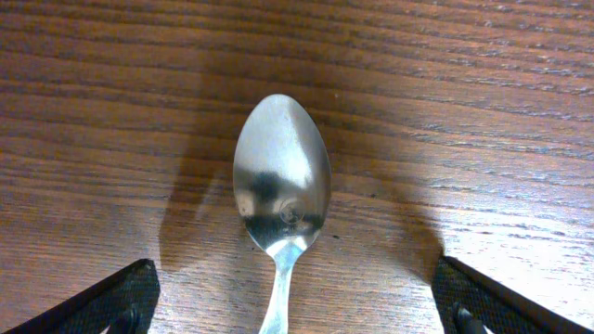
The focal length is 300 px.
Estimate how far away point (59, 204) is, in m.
0.096
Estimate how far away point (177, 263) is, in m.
0.101
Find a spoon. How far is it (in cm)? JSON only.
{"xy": [281, 163], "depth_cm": 7.6}
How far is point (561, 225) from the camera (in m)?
0.090
